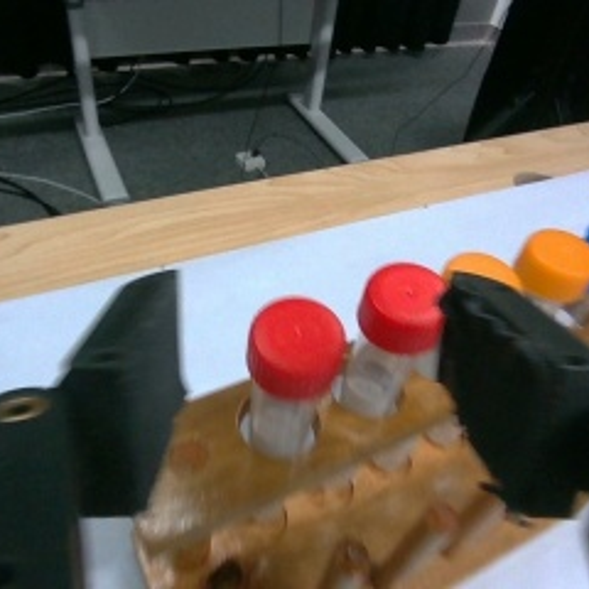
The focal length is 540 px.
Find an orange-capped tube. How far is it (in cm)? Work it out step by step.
Position in the image: (555, 263)
Opposite edges: (524, 250), (586, 289)
Apparent size = sqrt((586 - 524)**2 + (289 - 250)**2) = 73 px
Real size ~ 2.0 cm
Depth = focal length * real size / apparent size = 540 * 2.0 / 73 = 14.8 cm
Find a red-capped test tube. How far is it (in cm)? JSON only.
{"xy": [295, 337], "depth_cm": 11.6}
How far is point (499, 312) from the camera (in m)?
0.085
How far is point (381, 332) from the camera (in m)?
0.124
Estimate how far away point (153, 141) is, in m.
1.653
